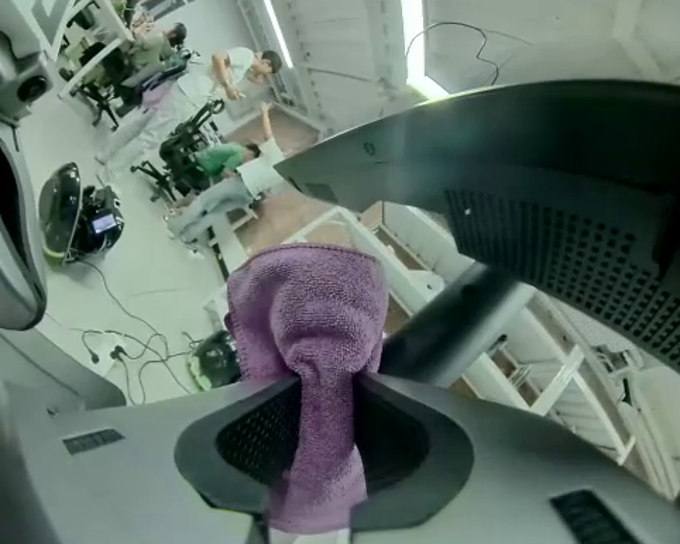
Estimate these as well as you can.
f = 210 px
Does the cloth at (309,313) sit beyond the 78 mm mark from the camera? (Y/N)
Y

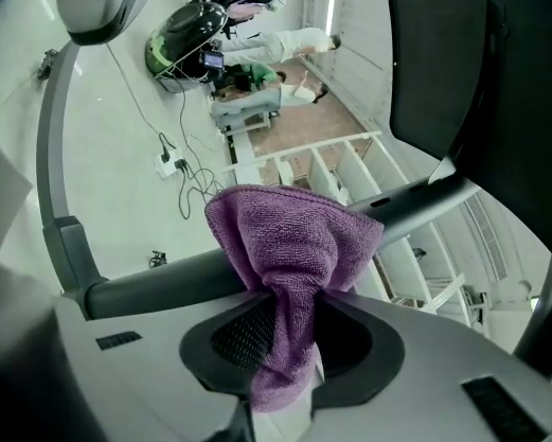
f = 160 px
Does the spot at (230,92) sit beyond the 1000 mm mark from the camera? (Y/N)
Y

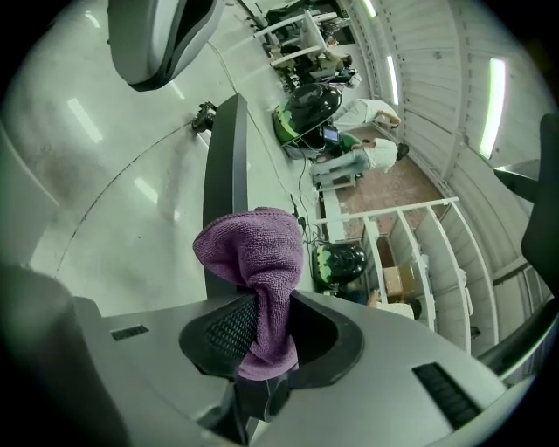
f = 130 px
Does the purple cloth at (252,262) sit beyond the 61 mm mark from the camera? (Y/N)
Y

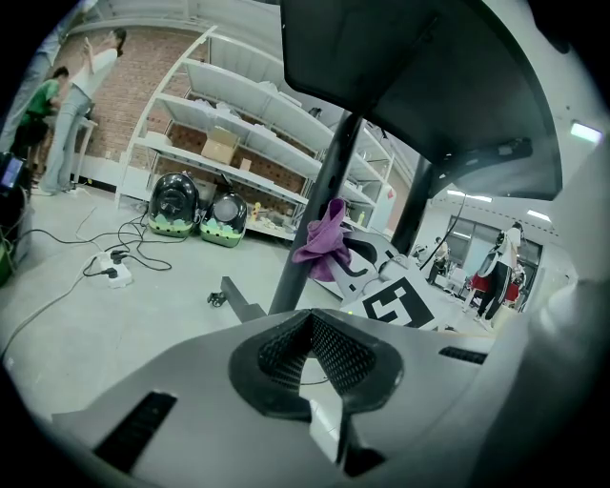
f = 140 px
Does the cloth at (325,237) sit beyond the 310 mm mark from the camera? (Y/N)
N

